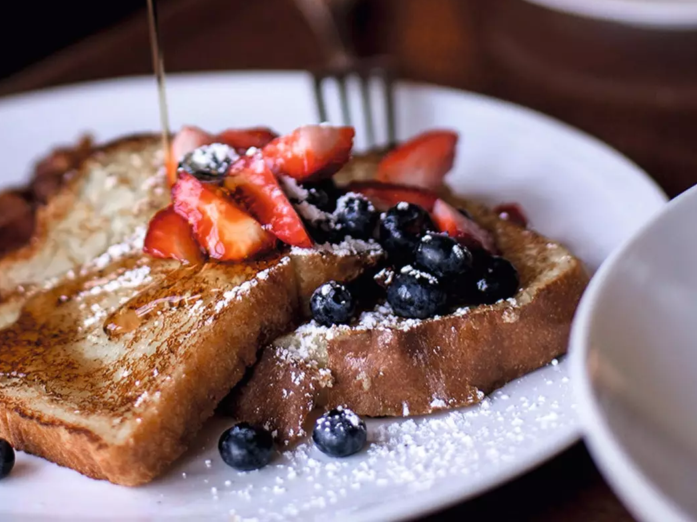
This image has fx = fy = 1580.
Q1. Distance of the golden brown toast near (111,328) from the lens (centimetres)?
A1. Roughly 39.0 centimeters from the viewpoint.

Q2. Given the sliced strawberry near (219,221) and the silver fork, return the one closer to the camera.
A2. The sliced strawberry, I think.

Q3. What width must the gripper clear to close on the blueberry near (415,294) (centimetres)?
A3. Something like 1.4 centimeters.

